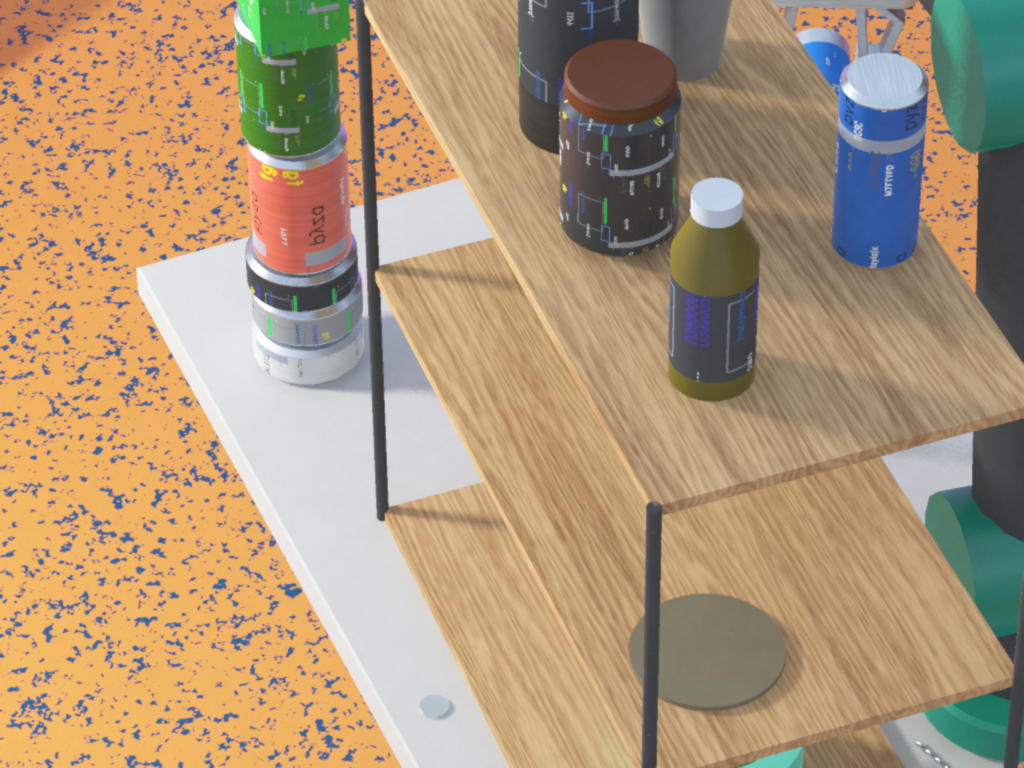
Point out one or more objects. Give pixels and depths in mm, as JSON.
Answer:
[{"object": "coin", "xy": [434, 706], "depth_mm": 3016}, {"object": "jar", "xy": [619, 148], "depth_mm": 2575}]

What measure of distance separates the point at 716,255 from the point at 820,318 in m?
0.146

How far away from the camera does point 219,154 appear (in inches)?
190.16

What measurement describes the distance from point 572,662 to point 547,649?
0.022 meters

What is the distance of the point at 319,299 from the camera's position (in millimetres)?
3212

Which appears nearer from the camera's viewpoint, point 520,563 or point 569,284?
point 569,284

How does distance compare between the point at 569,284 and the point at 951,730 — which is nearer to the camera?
the point at 569,284

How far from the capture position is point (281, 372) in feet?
10.696

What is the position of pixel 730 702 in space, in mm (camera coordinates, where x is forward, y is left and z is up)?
(2679, -137, -200)

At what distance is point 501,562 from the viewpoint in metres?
3.112

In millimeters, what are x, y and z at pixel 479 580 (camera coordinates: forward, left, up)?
(3099, 24, -143)

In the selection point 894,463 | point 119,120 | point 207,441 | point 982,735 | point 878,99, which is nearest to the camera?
point 878,99

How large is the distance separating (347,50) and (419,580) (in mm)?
1948

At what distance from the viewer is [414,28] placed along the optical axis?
9.226ft

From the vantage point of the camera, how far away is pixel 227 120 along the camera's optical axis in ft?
15.995

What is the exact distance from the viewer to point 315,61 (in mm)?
3075

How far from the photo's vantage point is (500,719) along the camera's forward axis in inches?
117.99

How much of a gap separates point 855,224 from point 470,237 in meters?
0.827
